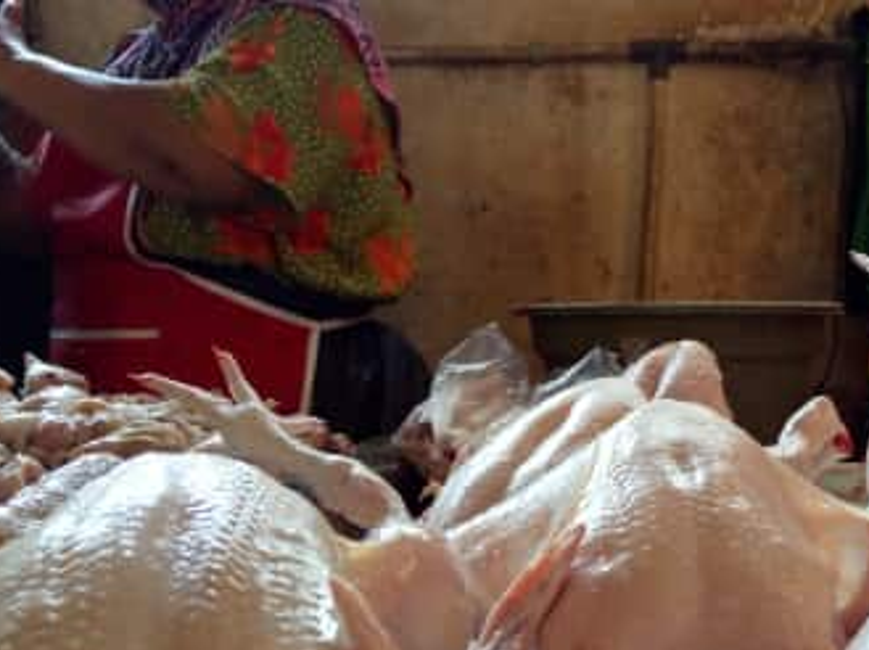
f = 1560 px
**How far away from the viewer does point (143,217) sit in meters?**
1.26 m.

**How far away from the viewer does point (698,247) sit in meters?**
1.91 m.

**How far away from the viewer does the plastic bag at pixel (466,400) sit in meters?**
1.17 m.

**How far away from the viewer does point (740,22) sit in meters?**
1.86 m.

